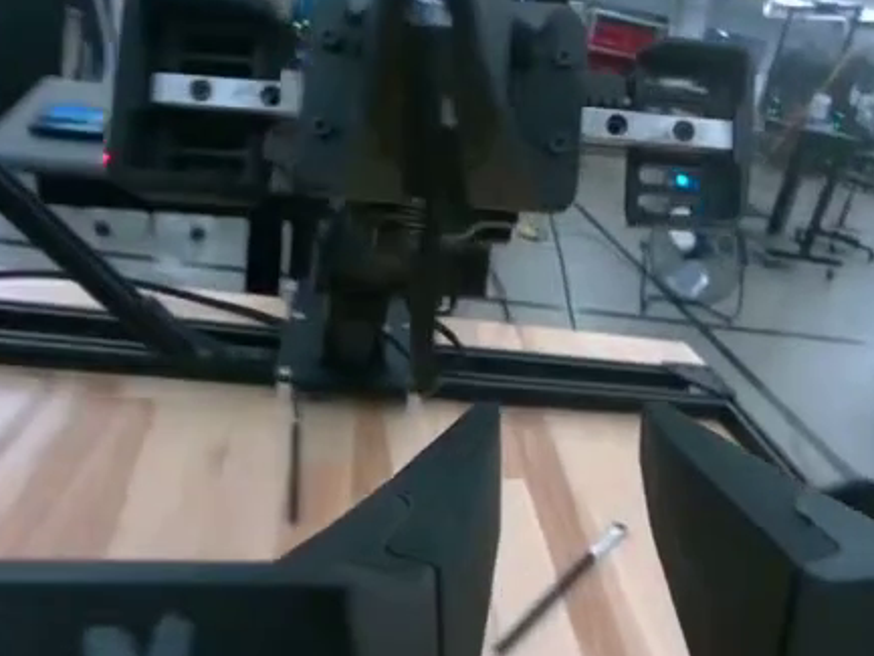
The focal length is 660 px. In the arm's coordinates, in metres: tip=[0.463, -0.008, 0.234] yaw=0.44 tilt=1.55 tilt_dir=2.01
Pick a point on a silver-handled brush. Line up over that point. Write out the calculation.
Silver-handled brush: at (564, 582)
Going straight down, the gripper lands: below the picture
Gap right in the picture ≈ 0.084 m
Gap up in the picture ≈ 0.225 m
Picture right, in the arm's axes = (cos(yaw), sin(yaw)) = (cos(0.44), sin(0.44)) = (0.905, 0.426)
Picture up, in the arm's axes = (-sin(yaw), cos(yaw)) = (-0.426, 0.905)
Move = gap right × picture right + gap up × picture up = 0.084 × (0.905, 0.426) + 0.225 × (-0.426, 0.905) = (-0.020, 0.239) m
New position = tip + move = (0.463, -0.008) + (-0.020, 0.239) = (0.443, 0.231) m
Distance to move = √((-0.020)² + 0.239²) = 0.240 m
Already lined up (within 0.02 m)? 0.240 ≥ 0.02, so no
